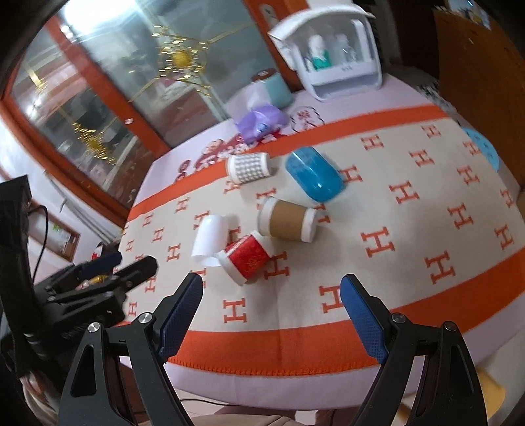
> Does the red paper cup at (241, 259) have a width larger than 10 centimetres? Answer in JSON.
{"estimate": false}
> How far away does the red paper cup at (241, 259) sit from the point where this was shot, in cm? A rough figure will do. Answer in JSON.
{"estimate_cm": 31}
> What is the true length of the red paper cup at (241, 259), not its size in pixels, in cm? A rough figure will do. Answer in JSON.
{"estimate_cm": 8}
> Estimate depth: the white storage box at (321, 80). I need it in cm. A rough figure will do. Answer in JSON.
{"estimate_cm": 47}
